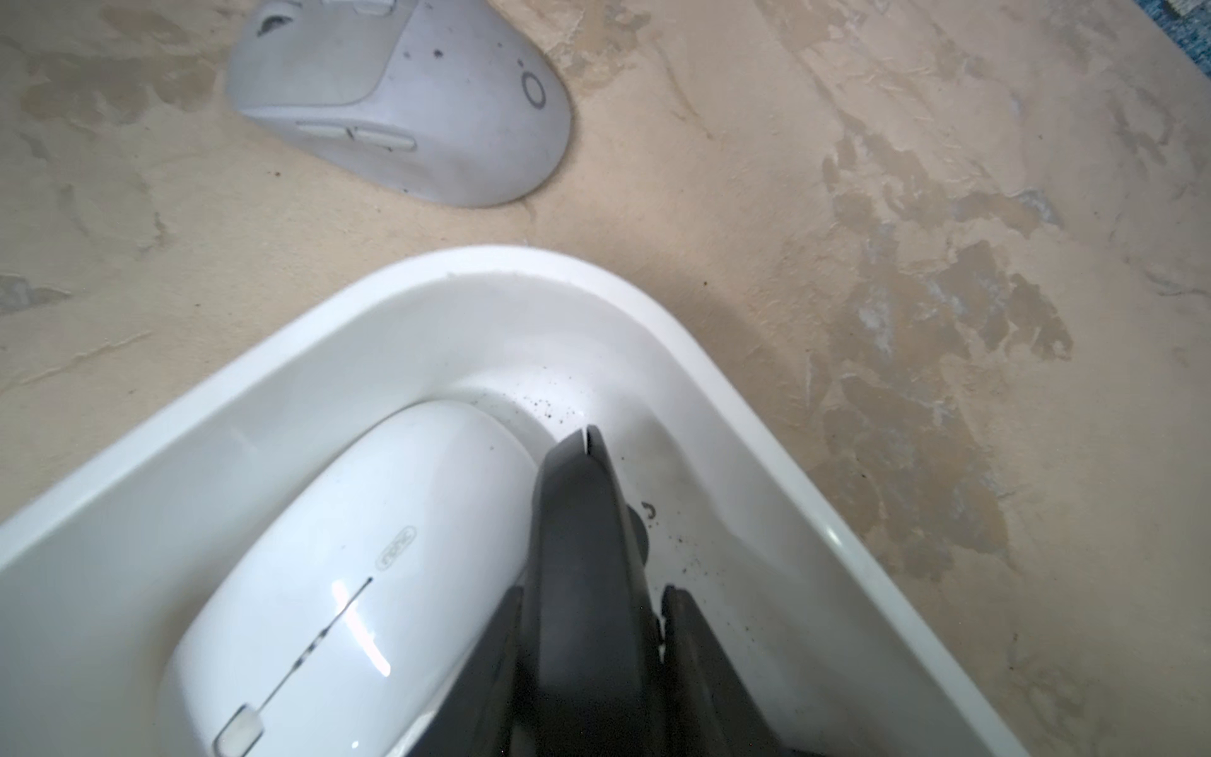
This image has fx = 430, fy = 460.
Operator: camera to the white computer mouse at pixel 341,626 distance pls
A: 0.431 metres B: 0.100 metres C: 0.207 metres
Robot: B
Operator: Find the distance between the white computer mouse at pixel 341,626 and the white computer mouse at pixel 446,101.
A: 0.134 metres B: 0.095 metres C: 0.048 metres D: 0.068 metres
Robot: A
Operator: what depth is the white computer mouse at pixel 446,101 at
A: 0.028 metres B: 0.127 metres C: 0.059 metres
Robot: B
